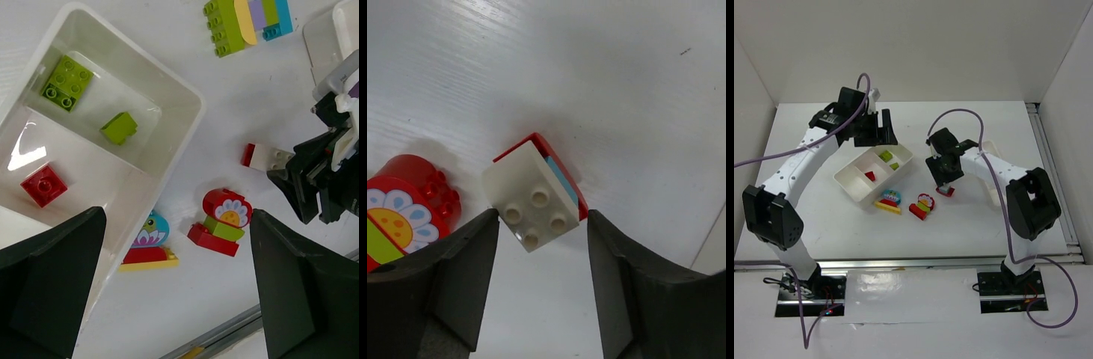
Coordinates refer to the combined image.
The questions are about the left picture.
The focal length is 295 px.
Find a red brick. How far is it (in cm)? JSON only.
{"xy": [44, 184], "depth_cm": 29.7}
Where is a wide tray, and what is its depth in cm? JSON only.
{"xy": [188, 97], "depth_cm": 28.2}
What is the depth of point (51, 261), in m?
0.094
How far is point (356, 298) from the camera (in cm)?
5.3
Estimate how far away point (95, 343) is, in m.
0.379
